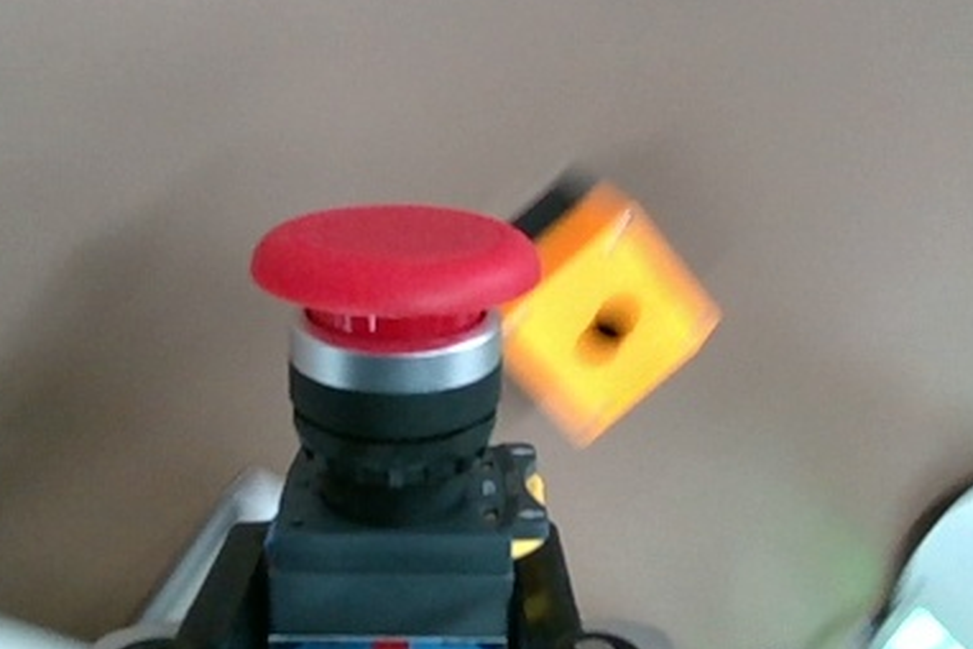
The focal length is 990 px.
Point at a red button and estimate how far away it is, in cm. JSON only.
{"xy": [392, 279], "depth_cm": 13.0}
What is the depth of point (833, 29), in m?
0.480
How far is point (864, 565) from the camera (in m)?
0.627
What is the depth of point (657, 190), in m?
0.487
